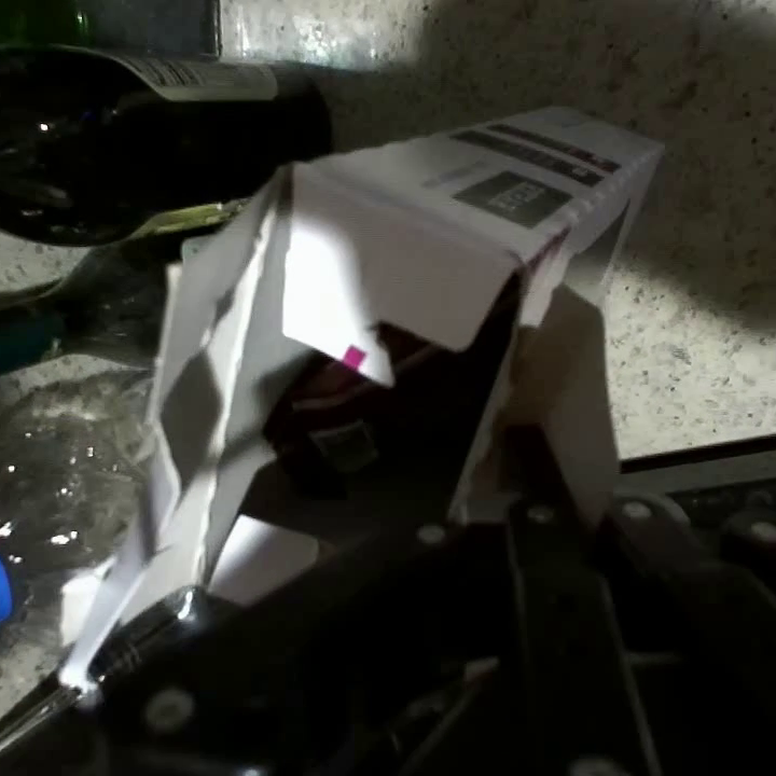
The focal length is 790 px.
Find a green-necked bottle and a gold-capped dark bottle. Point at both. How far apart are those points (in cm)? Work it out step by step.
Green-necked bottle: at (16, 340), depth ≈ 33.8 cm
Gold-capped dark bottle: at (77, 139), depth ≈ 32.3 cm
Offset across the image ≈ 8.7 cm
Depth offset = 33.8 - 32.3 = 1.5 cm
Total distance = √(offset across the image² + depth offset²) = √(8.7² + 1.5²) = 8.8 cm
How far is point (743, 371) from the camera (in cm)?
38.6
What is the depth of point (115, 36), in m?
0.428
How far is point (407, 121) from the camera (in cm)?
43.6
